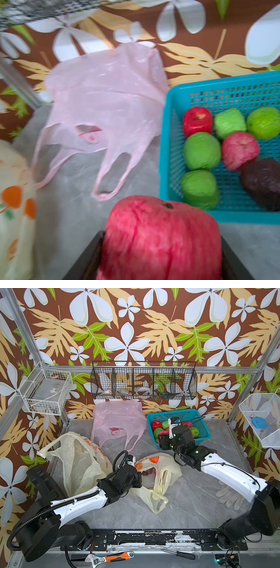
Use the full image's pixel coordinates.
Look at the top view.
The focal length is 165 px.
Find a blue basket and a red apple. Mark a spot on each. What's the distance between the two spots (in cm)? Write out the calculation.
Blue basket: pixel (251, 76), depth ≈ 32.8 cm
Red apple: pixel (162, 244), depth ≈ 6.3 cm
Gap in the image plane ≈ 25.2 cm
Depth gap = 32.8 - 6.3 = 26.5 cm
Distance = √(gap in the image plane² + depth gap²) = √(25.2² + 26.5²) = 36.6 cm
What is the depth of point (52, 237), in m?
0.353
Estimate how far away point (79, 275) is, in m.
0.059
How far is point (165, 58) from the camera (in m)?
0.409
